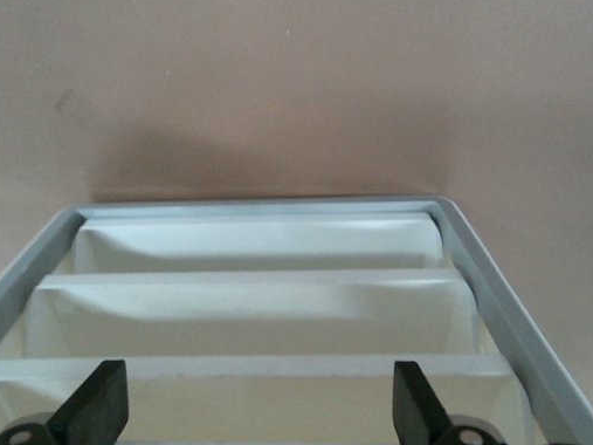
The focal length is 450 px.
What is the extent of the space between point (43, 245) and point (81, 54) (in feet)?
0.408

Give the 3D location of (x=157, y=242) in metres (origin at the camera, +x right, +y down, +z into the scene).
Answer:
(-0.101, 0.015, 0.326)

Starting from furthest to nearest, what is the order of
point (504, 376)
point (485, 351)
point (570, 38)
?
1. point (570, 38)
2. point (485, 351)
3. point (504, 376)

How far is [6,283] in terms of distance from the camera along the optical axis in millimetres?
251

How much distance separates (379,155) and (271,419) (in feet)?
0.608

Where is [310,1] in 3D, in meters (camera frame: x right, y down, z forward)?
(0.008, -0.131, 0.265)

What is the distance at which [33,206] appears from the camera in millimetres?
344

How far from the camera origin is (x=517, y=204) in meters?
0.332

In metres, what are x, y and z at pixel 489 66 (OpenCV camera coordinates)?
(0.120, -0.098, 0.282)

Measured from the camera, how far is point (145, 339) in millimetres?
283

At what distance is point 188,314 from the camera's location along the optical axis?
0.272 m

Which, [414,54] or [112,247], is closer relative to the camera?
[414,54]

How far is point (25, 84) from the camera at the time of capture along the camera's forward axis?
0.967 feet

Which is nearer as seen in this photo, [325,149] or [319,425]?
[319,425]

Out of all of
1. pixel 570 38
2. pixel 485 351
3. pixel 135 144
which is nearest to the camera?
pixel 485 351

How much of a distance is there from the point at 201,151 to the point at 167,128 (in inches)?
1.09

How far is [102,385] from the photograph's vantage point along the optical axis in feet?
0.430

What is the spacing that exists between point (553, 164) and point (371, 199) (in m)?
0.128

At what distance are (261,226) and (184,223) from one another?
0.055 metres

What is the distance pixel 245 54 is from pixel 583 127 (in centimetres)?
22.7

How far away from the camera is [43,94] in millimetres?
298

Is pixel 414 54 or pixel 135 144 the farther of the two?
pixel 135 144

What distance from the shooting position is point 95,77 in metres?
0.291
